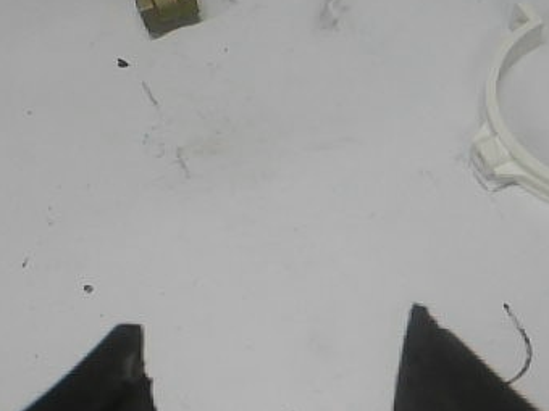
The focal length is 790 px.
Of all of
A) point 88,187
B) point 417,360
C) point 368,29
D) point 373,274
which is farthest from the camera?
point 368,29

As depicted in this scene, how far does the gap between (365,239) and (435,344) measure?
0.933 feet

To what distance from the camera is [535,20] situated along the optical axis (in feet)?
1.396

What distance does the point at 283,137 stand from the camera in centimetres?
42.7

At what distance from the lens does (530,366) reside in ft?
1.160

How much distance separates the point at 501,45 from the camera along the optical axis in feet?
1.371

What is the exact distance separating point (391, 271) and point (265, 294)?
0.062 metres

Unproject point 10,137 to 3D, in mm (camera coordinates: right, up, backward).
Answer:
(-147, 38, -445)

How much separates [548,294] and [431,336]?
279 millimetres

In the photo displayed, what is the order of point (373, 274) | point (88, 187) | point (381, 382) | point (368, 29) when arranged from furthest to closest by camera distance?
1. point (368, 29)
2. point (88, 187)
3. point (373, 274)
4. point (381, 382)

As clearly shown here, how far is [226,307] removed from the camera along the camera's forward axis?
0.383 metres

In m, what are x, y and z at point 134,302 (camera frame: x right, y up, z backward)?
(-0.068, -0.047, -0.389)

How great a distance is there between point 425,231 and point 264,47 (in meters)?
0.149

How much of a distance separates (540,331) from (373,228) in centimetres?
9.2

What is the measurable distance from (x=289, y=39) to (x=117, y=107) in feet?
0.351

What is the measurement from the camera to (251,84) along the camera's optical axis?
1.466 ft

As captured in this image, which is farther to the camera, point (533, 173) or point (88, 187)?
point (88, 187)

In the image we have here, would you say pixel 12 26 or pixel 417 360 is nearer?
pixel 417 360

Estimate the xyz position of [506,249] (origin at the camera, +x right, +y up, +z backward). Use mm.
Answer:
(112, -21, -382)

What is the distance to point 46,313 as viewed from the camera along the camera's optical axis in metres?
0.390

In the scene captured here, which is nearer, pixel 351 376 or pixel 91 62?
pixel 351 376

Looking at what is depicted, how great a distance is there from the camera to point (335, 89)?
0.440 meters

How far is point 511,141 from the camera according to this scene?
1.280 feet
